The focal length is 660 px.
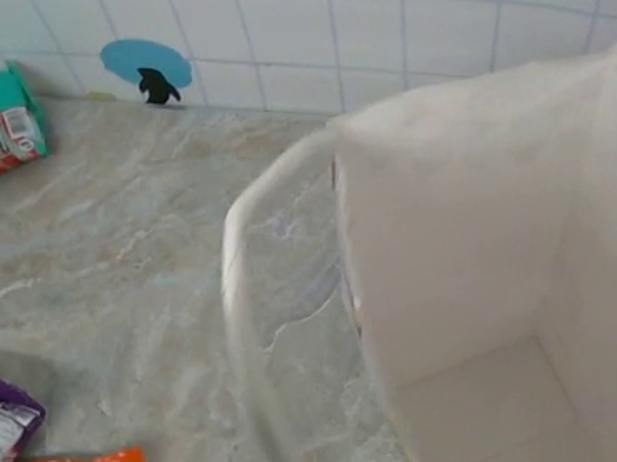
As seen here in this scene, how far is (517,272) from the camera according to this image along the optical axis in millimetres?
373

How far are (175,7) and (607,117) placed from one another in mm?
424

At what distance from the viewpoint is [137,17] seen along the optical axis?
0.602 metres

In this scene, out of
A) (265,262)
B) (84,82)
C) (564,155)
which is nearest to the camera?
(564,155)

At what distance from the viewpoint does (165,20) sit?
0.596 m

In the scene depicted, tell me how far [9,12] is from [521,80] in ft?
1.777

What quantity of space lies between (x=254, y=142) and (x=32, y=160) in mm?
207

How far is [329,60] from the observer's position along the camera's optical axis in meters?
0.584

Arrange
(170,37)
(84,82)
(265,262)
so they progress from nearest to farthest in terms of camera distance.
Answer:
(265,262)
(170,37)
(84,82)

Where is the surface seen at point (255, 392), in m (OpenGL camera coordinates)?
(-0.036, -0.114, -0.463)

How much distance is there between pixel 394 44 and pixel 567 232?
272 millimetres

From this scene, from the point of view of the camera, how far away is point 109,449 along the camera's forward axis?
46.6 cm

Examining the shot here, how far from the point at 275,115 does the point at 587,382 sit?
14.65 inches

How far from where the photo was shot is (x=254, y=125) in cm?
61.8

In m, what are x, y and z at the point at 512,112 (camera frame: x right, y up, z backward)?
(0.083, 0.048, -0.260)

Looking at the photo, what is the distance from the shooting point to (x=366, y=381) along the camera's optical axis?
1.501 ft

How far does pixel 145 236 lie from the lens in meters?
0.567

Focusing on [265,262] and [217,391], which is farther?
[265,262]

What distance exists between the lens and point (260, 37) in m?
0.583

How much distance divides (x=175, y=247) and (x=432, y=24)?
0.905 feet

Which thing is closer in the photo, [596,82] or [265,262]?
[596,82]

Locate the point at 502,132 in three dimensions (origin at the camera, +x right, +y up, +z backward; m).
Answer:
(0.082, 0.042, -0.271)

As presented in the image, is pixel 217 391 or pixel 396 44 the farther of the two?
pixel 396 44
